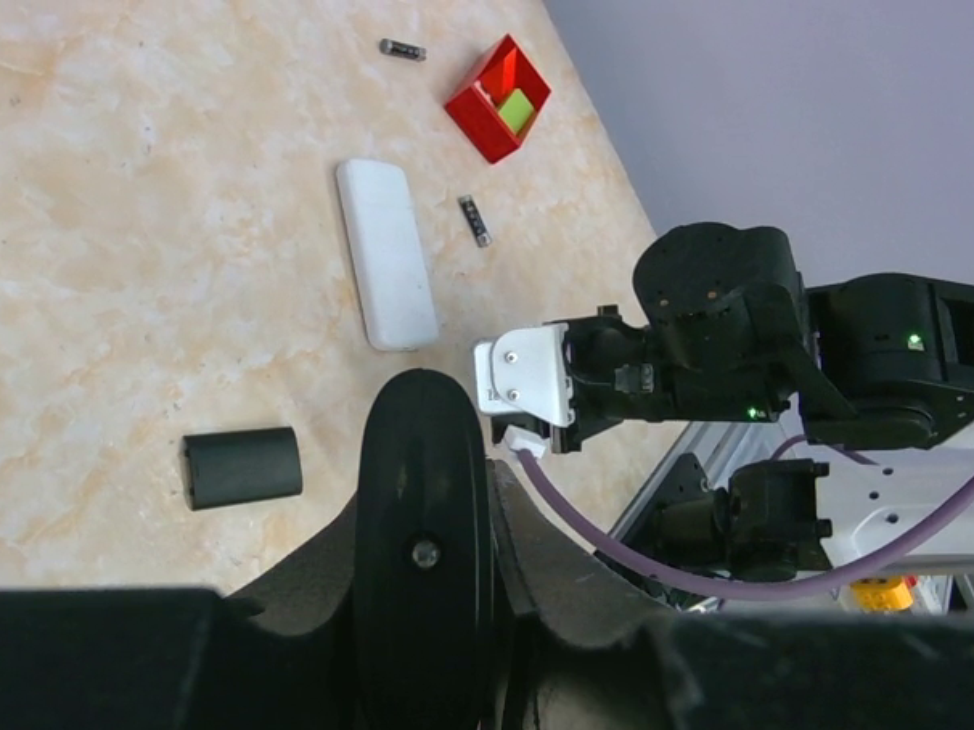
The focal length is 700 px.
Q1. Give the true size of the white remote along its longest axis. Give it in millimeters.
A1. 135 millimetres

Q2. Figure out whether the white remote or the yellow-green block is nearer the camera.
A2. the white remote

